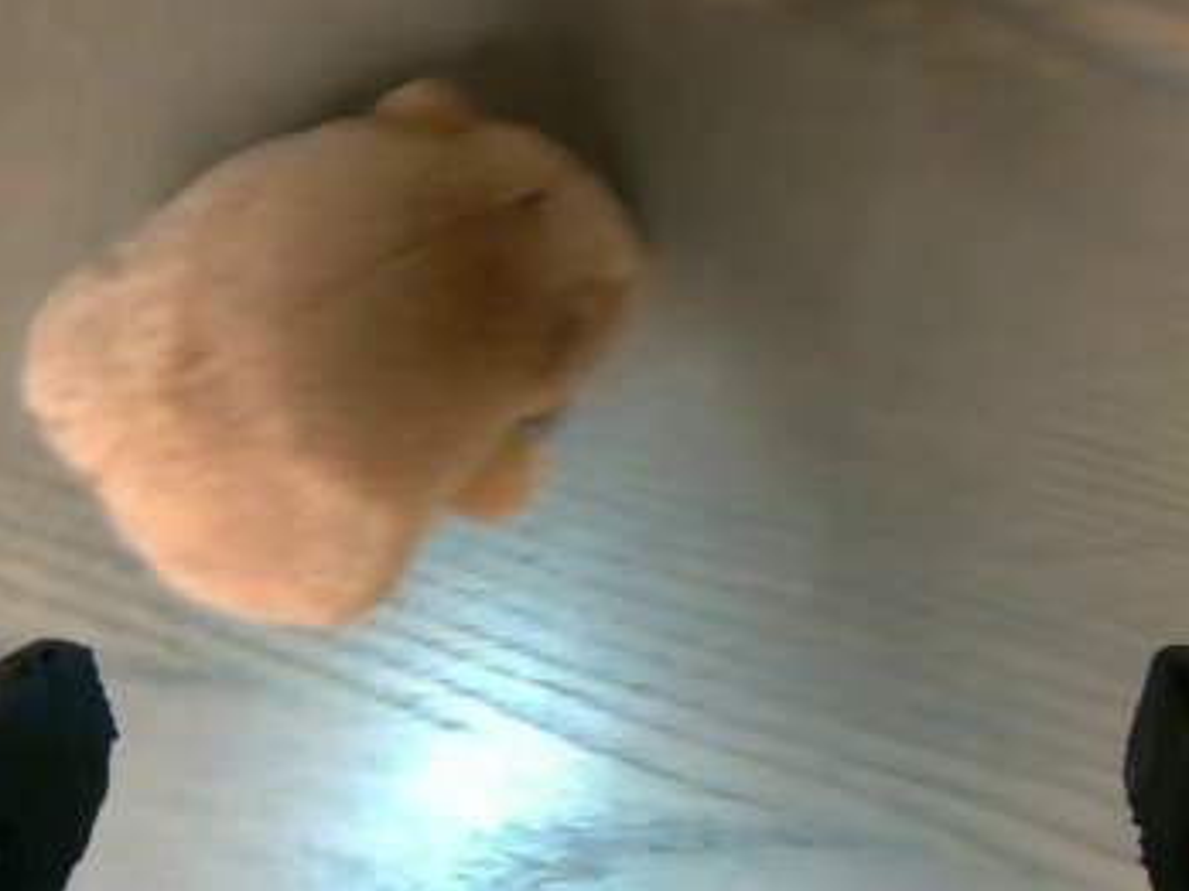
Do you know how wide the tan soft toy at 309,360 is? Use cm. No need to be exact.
~10 centimetres.
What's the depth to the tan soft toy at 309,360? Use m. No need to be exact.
~0.17 metres.
